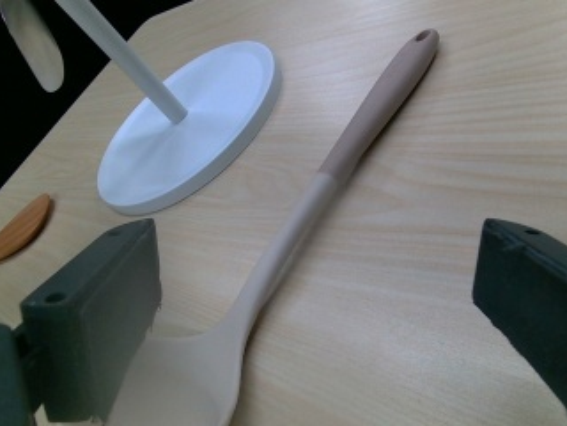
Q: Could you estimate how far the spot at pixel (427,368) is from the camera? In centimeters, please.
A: 14.8cm.
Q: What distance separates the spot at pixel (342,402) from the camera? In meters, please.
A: 0.156m.
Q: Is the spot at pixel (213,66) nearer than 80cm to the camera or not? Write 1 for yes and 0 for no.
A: 1
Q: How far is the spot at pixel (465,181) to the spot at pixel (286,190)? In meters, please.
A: 0.105m.
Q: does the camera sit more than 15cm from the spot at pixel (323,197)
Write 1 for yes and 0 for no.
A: 1
